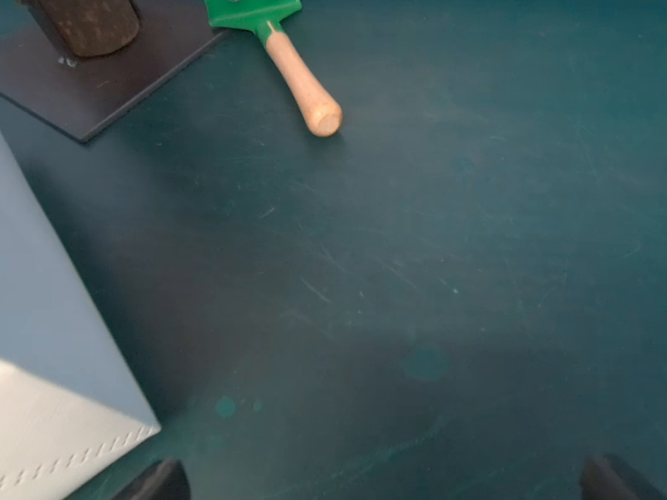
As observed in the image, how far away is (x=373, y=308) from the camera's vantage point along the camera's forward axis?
0.20 meters

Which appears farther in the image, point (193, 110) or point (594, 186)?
point (193, 110)

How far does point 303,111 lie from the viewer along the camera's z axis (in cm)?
26.4

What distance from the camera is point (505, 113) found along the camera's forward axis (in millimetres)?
268

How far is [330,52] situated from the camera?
0.32 meters

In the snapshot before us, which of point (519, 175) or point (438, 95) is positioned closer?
point (519, 175)

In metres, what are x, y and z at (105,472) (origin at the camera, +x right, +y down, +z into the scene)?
(-0.088, 0.081, 0.175)

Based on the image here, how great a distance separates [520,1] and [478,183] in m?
0.20

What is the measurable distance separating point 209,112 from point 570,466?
272 mm

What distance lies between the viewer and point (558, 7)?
0.33m

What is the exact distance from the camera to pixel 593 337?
0.18 meters

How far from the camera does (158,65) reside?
1.045 feet

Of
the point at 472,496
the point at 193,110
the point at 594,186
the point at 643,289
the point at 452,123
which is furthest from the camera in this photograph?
the point at 193,110

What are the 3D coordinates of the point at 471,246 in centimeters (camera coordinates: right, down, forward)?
(7.3, -0.2, 21.5)

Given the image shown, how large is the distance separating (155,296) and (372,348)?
10.9 centimetres

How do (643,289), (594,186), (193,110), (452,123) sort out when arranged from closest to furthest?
1. (643,289)
2. (594,186)
3. (452,123)
4. (193,110)

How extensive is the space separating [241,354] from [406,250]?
9.3cm

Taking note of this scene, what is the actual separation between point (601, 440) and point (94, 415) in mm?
186

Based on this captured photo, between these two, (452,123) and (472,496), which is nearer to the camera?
(472,496)

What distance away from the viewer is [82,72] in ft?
1.05

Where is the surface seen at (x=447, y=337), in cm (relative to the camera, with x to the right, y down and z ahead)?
(5.3, 3.7, 19.0)

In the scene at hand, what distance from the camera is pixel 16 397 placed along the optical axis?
124 millimetres

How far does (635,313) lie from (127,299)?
0.800 ft
